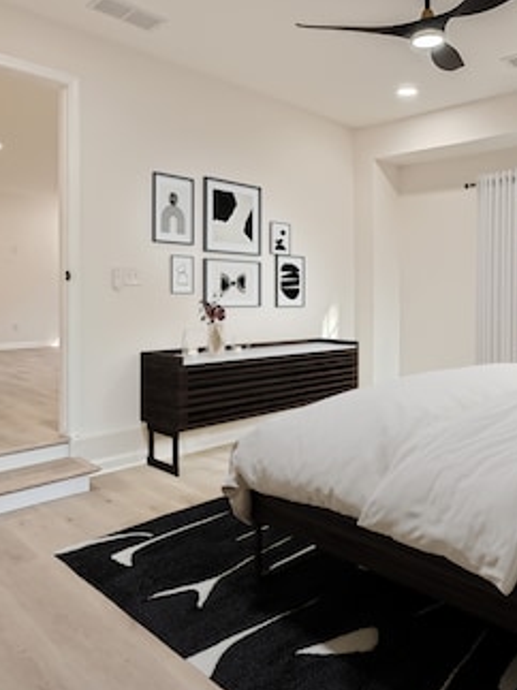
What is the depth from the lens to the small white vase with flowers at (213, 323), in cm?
390.4
